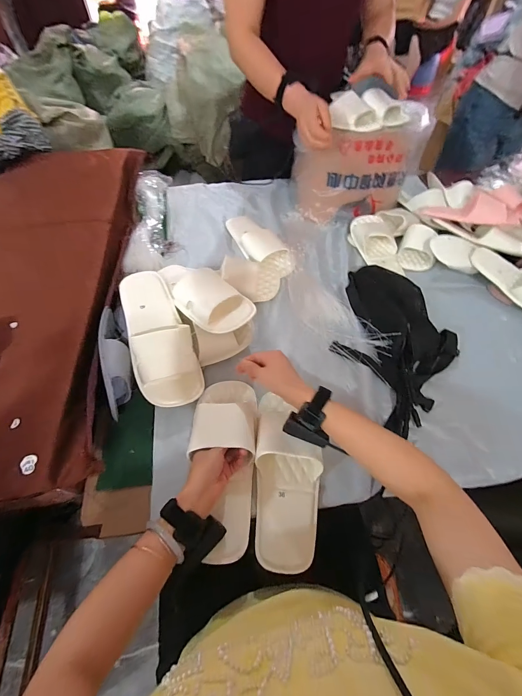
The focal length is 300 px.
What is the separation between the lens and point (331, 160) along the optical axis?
0.755 m

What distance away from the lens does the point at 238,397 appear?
0.553 metres

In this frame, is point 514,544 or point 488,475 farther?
point 514,544

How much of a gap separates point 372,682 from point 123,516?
392mm

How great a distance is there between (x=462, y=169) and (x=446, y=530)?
1345mm

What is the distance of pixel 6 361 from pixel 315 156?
2.660 feet

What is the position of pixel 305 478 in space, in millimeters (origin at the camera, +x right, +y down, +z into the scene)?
(71, 210, 487)

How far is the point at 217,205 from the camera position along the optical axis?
3.024 feet

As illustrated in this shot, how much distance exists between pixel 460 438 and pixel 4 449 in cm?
76.7

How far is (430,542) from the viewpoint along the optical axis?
0.330 meters

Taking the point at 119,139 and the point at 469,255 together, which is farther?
the point at 119,139

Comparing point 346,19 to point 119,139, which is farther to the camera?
point 119,139

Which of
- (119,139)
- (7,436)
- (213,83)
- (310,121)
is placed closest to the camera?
(7,436)

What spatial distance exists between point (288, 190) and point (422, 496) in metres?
0.911

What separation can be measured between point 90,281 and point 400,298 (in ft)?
2.188

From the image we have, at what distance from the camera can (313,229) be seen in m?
0.851

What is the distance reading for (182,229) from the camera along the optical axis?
0.852 metres

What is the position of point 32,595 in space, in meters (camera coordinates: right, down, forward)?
(-0.531, 0.575, 0.701)

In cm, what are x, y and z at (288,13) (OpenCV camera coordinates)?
(6.8, -83.3, 74.6)

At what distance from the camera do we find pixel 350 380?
58.6 centimetres

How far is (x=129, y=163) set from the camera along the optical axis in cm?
91.8

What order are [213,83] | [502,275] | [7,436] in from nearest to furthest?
1. [7,436]
2. [502,275]
3. [213,83]

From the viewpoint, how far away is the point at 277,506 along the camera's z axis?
0.468m
